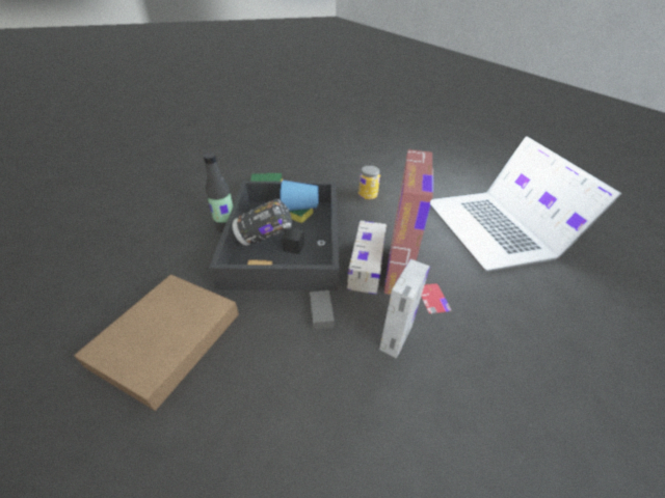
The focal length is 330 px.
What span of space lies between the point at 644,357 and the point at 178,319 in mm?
983

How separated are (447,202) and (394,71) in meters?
1.79

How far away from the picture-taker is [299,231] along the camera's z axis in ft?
2.99

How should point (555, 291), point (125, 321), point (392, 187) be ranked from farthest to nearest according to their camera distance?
point (392, 187), point (555, 291), point (125, 321)

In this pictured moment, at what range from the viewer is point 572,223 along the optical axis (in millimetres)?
891

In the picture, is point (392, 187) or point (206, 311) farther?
point (392, 187)

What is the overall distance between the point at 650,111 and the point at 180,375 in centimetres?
265.8

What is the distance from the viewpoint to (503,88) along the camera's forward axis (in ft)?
7.13

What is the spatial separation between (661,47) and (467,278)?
2.12 metres

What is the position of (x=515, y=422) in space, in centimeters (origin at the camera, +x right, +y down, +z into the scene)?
(32.8, 31.1, 59.4)

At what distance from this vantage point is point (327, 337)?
0.72 meters

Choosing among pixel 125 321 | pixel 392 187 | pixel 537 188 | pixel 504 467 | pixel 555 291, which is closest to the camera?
pixel 504 467

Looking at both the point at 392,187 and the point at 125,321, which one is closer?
the point at 125,321

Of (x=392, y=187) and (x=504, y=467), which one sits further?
(x=392, y=187)

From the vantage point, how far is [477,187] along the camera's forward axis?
121.3 centimetres

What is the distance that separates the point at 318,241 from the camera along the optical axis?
37.73 inches

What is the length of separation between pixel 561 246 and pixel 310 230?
2.299 feet

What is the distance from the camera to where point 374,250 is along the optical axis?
829 millimetres

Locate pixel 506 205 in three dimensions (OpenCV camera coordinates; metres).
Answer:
(0.567, -0.141, 1.082)

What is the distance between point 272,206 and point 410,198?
0.37 meters

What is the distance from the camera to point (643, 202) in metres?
1.16

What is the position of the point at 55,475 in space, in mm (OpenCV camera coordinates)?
(-433, 355, 519)

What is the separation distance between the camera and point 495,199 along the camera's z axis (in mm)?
1126
